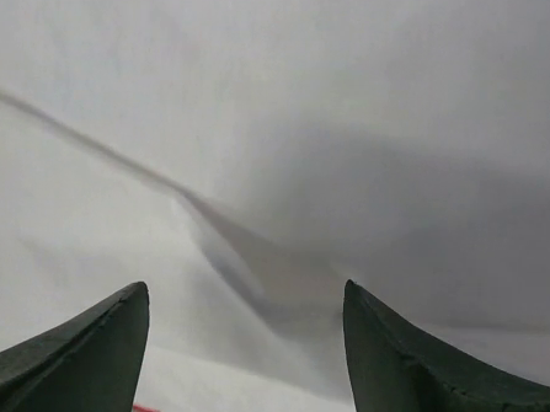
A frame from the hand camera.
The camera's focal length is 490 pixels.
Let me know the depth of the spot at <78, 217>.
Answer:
0.19 meters.
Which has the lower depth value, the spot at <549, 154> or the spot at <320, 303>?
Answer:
The spot at <549, 154>.
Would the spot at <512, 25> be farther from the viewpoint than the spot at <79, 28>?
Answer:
No.
